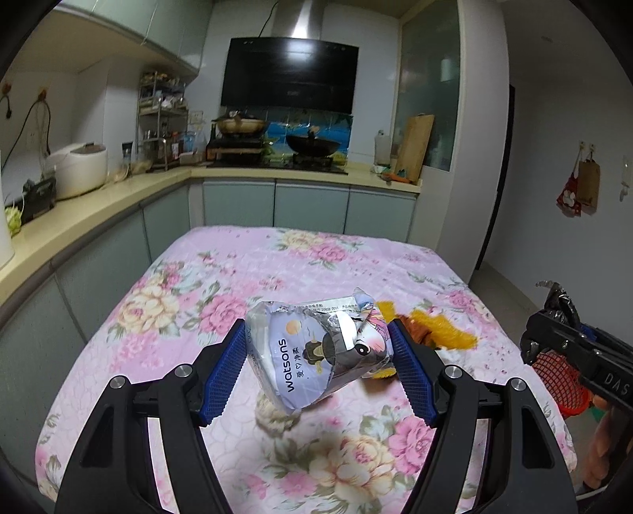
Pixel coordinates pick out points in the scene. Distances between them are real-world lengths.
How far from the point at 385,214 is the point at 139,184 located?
1.161 metres

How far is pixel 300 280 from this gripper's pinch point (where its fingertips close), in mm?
294

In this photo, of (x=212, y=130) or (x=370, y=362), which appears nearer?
(x=370, y=362)

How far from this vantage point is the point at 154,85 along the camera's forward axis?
31.77 inches

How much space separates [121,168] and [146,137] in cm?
30.5

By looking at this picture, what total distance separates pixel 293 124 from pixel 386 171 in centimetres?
70.4

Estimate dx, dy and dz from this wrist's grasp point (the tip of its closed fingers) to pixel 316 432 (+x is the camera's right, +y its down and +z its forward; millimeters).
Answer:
(0, 124, 58)

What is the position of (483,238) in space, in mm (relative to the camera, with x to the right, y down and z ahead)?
(869, -127, 1049)

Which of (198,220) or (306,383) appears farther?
(198,220)

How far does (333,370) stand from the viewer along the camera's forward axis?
0.090 metres

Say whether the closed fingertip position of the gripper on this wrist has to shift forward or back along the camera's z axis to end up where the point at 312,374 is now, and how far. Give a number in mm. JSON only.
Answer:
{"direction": "back", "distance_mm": 43}

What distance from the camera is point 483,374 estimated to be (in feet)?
0.805

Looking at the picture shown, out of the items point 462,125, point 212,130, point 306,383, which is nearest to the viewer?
point 306,383

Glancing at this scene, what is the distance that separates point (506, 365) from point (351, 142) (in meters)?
1.633

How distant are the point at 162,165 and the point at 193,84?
728mm

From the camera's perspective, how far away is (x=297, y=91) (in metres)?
1.256

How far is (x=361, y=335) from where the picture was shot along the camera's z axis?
0.097 m

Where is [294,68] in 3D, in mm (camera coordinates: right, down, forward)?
(-135, -1219, 1168)

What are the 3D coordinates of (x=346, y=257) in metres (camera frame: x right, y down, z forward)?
(0.064, -0.011, 0.518)

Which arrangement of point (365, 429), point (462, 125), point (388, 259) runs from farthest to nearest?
point (462, 125) → point (388, 259) → point (365, 429)

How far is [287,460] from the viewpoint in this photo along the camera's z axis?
0.515ft

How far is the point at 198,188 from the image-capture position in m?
1.065

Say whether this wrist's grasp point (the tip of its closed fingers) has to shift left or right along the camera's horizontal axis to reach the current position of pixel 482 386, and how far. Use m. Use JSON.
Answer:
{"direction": "right", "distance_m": 0.058}

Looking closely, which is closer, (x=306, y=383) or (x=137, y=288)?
(x=306, y=383)

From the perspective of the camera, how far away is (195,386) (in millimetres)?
64

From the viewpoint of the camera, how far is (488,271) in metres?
2.119

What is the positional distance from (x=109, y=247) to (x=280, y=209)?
31.91 inches
